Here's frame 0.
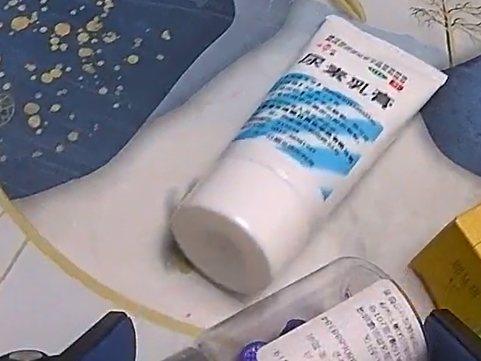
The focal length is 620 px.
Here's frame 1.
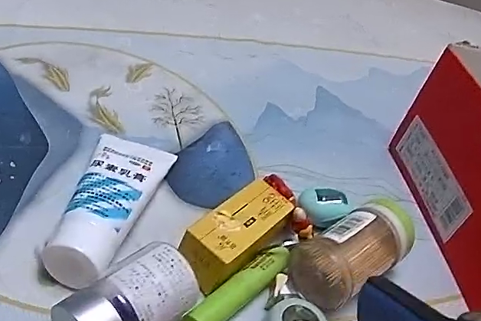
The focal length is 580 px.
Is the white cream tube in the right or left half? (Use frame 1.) left
